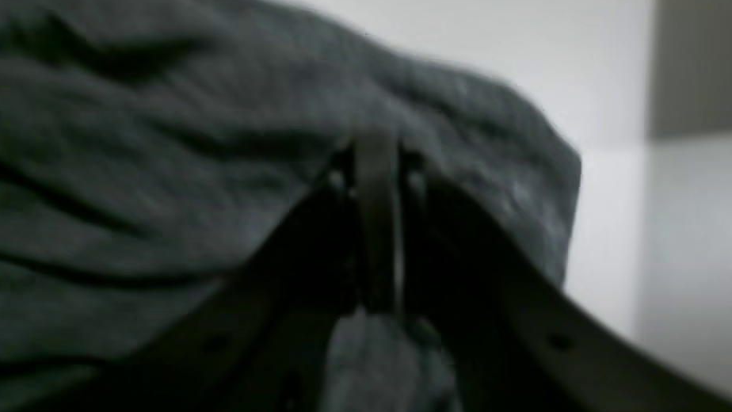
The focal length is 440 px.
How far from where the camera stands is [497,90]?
15.8cm

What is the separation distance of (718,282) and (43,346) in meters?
0.241

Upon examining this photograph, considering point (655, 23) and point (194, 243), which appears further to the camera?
point (655, 23)

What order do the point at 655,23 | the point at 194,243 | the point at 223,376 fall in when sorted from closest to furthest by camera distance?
the point at 223,376 < the point at 194,243 < the point at 655,23

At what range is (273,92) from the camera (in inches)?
6.00

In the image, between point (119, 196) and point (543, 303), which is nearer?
point (543, 303)

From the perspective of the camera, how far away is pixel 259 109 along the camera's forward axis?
0.151 metres

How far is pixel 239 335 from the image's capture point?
0.061m

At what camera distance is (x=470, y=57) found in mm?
183

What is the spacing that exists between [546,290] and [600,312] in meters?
0.120

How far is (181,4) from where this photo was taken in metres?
0.157

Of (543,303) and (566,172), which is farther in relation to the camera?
(566,172)

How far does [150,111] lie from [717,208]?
0.747ft

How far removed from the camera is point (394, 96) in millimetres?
158

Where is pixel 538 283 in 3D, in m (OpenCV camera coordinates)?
(0.027, 0.012, 0.067)

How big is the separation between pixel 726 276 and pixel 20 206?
0.260m

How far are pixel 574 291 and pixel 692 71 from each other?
0.125 m

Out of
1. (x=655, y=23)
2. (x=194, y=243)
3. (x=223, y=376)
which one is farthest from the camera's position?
(x=655, y=23)

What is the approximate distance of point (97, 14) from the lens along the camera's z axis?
5.95 inches

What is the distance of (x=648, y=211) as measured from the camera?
0.573ft

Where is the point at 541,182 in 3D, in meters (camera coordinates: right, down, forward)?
(0.065, -0.009, 0.156)

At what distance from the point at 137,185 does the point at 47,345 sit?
52 millimetres

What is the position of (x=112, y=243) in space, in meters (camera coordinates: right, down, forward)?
(-0.077, 0.011, 0.139)
